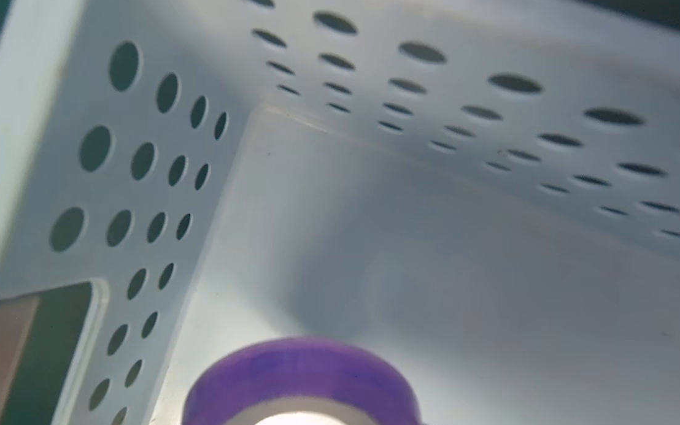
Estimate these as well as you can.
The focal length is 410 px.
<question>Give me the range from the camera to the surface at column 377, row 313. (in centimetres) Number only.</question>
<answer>13.6</answer>
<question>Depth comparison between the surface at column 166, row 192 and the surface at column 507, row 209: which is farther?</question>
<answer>surface at column 507, row 209</answer>
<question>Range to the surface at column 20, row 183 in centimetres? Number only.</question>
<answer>6.0</answer>
